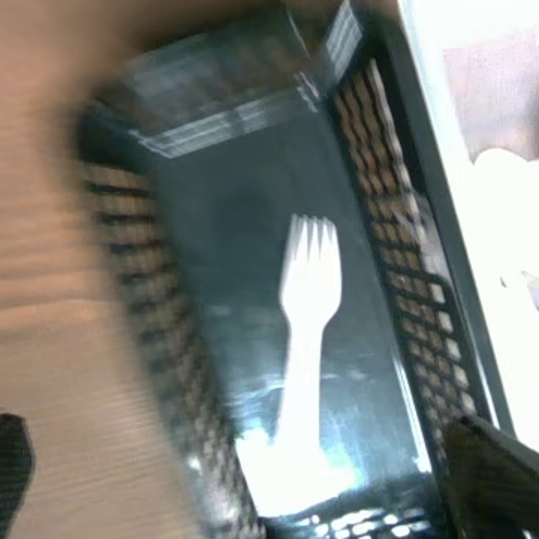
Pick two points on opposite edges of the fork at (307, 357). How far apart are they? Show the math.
True span ≈ 13.3 cm
Opposite edges: (304, 454), (313, 217)
Span in pixels = sqrt((313 - 304)^2 + (454 - 217)^2) = 237 px
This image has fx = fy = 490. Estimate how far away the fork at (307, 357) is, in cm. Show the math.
Distance from the camera = focal length * true span / span in pixels = 490 * 13.3 / 237 = 27.5 cm
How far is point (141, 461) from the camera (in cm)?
28.1
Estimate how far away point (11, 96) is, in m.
0.26
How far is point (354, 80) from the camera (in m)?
0.20
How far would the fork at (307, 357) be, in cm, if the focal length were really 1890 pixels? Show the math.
Distance from the camera = focal length * true span / span in pixels = 1890 * 13.3 / 237 = 106.1 cm
